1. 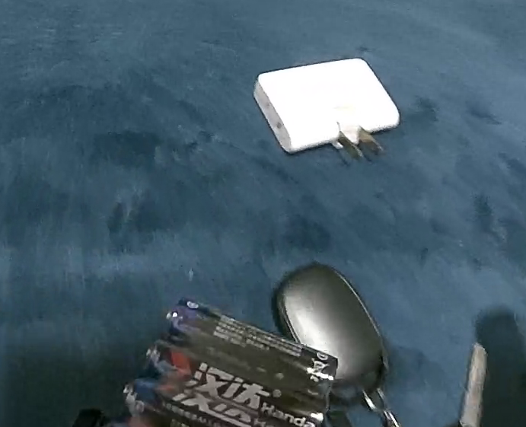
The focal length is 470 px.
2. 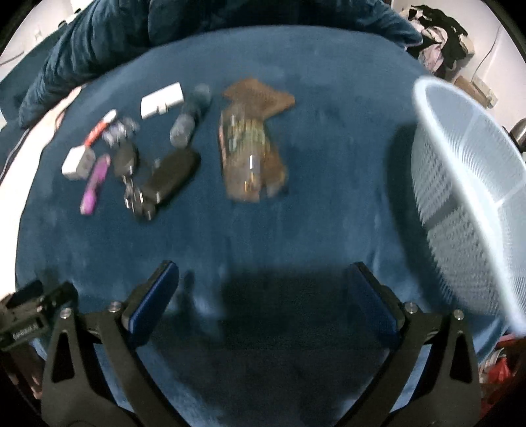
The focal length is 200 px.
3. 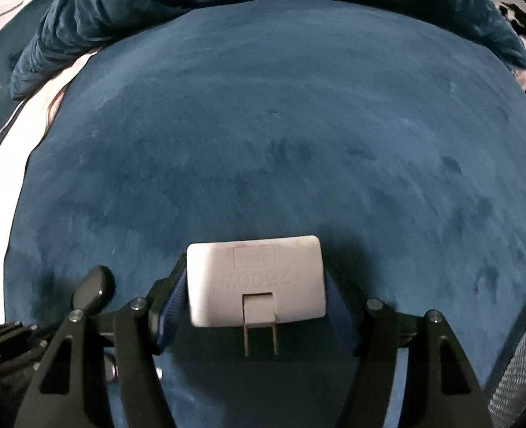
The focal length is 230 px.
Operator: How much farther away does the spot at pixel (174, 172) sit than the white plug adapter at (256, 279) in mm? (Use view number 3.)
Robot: That's about 69 mm.
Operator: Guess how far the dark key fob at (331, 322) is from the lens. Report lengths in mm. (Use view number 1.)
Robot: Around 172 mm.
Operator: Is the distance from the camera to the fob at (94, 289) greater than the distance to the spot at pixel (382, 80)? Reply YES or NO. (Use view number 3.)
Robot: NO.
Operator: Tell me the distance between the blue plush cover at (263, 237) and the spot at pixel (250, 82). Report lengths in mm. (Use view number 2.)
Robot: Roughly 220 mm in a straight line.
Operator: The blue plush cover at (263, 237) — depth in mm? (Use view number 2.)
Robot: 144 mm or so.
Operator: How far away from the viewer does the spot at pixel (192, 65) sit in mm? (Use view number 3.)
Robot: About 226 mm.
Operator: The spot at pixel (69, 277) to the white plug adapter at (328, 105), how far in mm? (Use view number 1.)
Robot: Roughly 139 mm in a straight line.
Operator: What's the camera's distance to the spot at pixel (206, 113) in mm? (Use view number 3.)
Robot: About 188 mm from the camera.
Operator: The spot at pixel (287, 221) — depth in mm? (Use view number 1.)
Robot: It's roughly 196 mm from the lens.
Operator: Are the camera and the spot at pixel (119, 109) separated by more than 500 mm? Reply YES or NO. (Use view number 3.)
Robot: NO.
